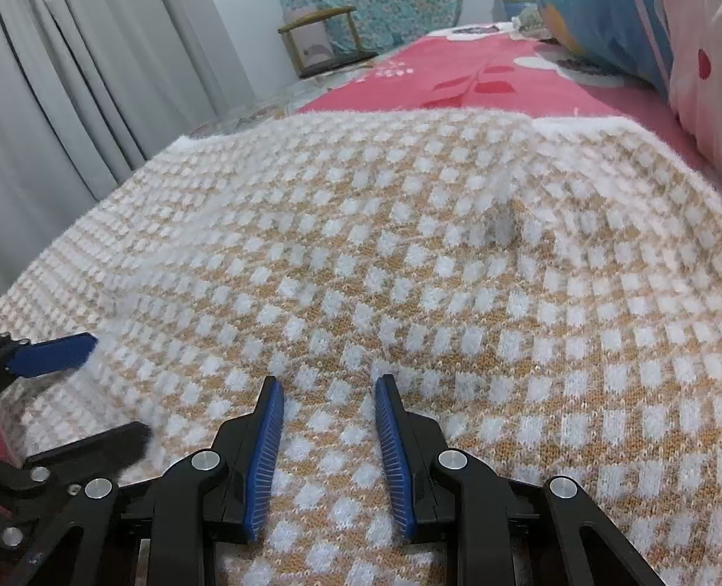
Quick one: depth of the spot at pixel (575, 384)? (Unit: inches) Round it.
4 inches

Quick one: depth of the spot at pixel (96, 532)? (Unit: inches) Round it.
2 inches

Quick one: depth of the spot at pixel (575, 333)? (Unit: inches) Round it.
4 inches

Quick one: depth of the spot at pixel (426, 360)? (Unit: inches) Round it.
4 inches

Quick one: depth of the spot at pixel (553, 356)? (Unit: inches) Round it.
4 inches

